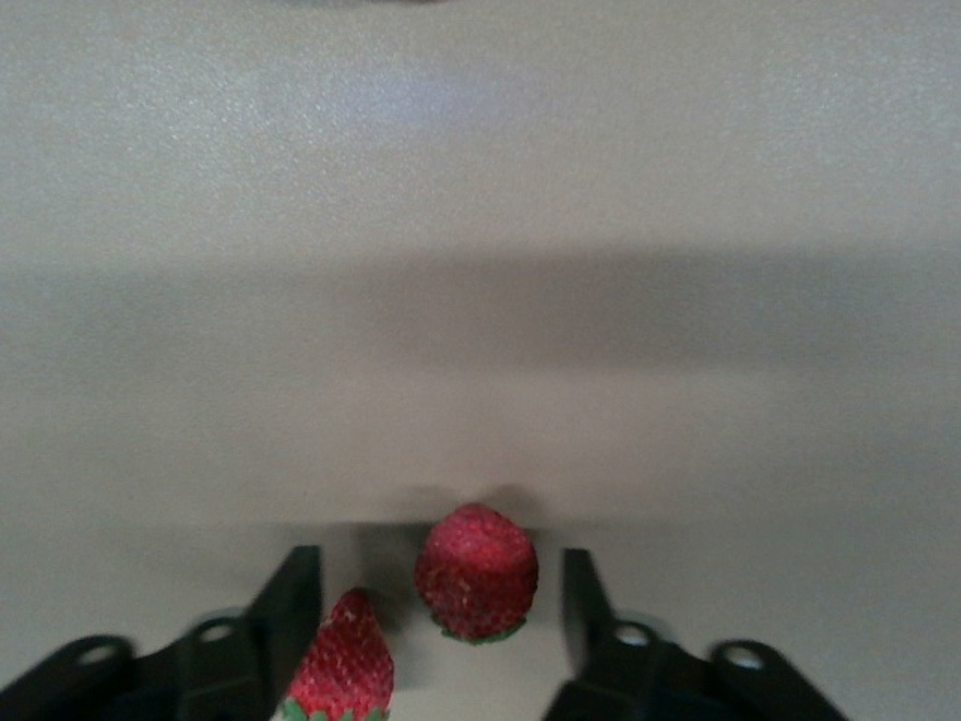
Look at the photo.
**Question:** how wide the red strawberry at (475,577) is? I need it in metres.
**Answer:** 0.030 metres

